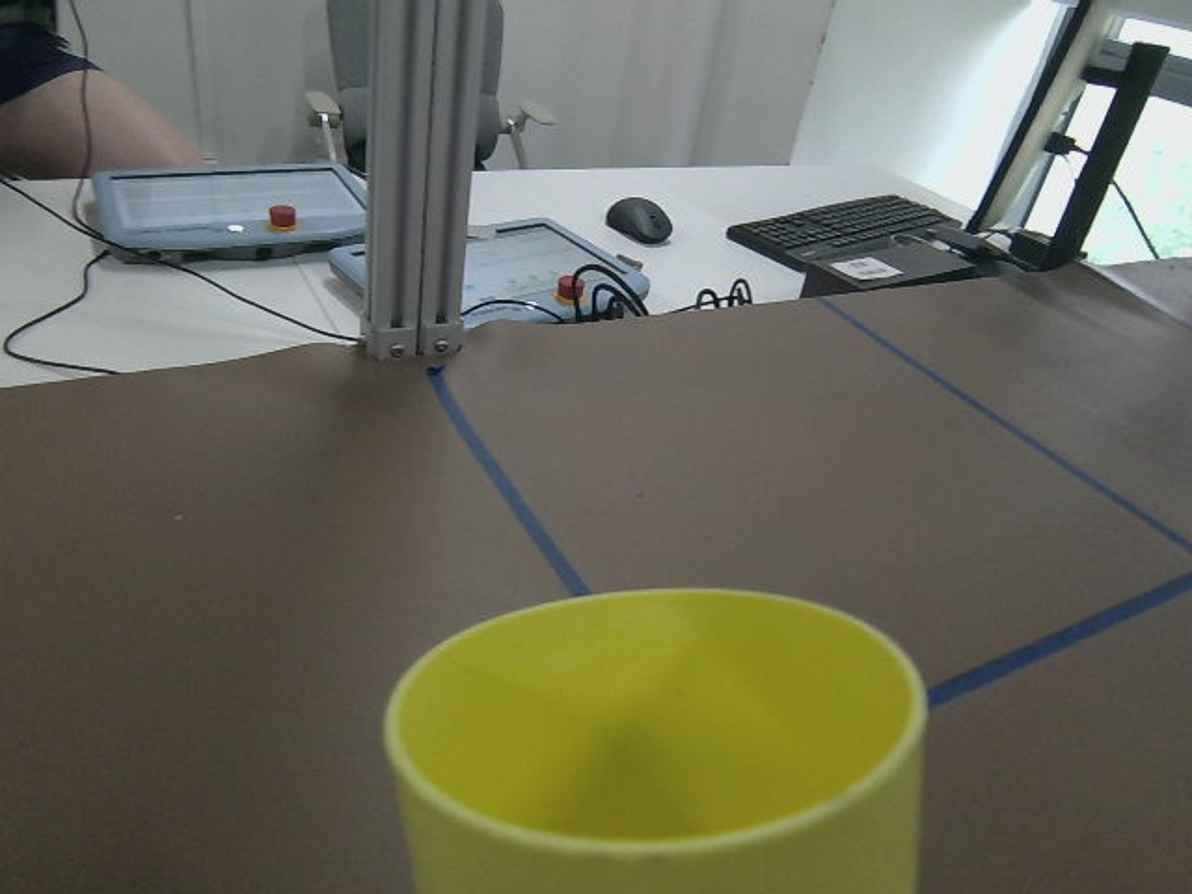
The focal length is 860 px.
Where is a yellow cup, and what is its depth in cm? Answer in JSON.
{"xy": [652, 740], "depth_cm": 15.8}
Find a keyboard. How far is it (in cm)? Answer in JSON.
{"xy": [846, 228], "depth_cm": 113.2}
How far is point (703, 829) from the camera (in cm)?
15.1
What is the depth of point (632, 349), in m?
0.67
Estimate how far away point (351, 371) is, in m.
0.59
